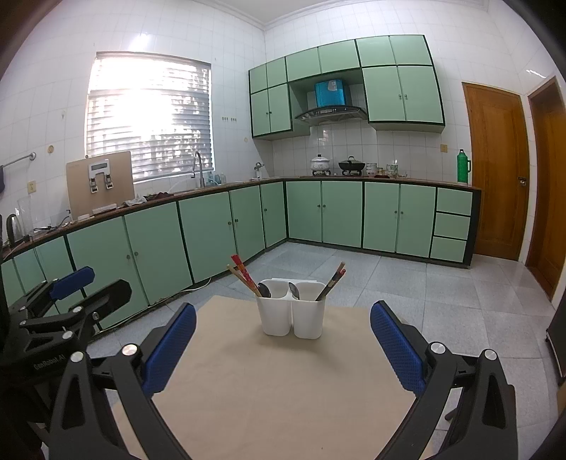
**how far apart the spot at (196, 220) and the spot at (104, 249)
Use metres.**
Approx. 0.76 metres

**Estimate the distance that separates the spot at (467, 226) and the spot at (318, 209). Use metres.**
Approx. 1.58 metres

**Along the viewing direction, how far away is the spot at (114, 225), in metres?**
Approx. 1.06 metres

